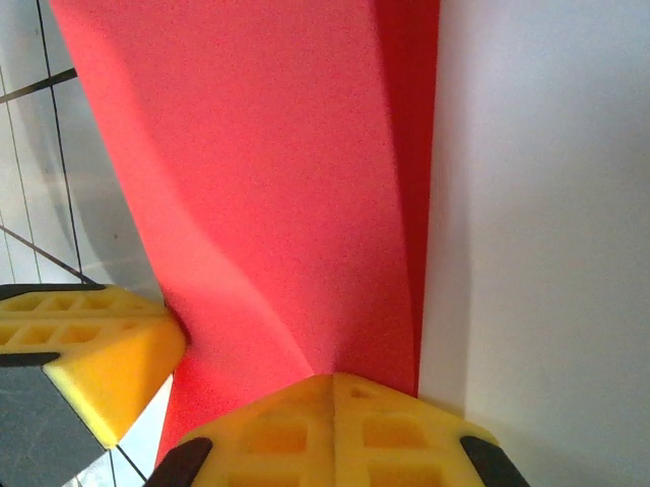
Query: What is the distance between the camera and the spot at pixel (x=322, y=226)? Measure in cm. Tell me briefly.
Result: From the lens, the spot at pixel (x=322, y=226) is about 8.7 centimeters away.
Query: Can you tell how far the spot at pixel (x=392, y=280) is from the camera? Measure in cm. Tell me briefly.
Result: Relative to the camera, the spot at pixel (x=392, y=280) sits at a depth of 7.8 centimeters.
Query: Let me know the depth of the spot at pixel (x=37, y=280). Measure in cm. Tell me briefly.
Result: The camera is separated from the spot at pixel (x=37, y=280) by 29.6 centimeters.
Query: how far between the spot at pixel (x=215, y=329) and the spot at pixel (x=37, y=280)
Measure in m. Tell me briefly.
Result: The distance from the spot at pixel (x=215, y=329) to the spot at pixel (x=37, y=280) is 0.247 meters.
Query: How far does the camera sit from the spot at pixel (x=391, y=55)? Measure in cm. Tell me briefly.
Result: The spot at pixel (x=391, y=55) appears at a camera distance of 6.8 centimeters.
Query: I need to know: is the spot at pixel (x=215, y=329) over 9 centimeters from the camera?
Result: yes
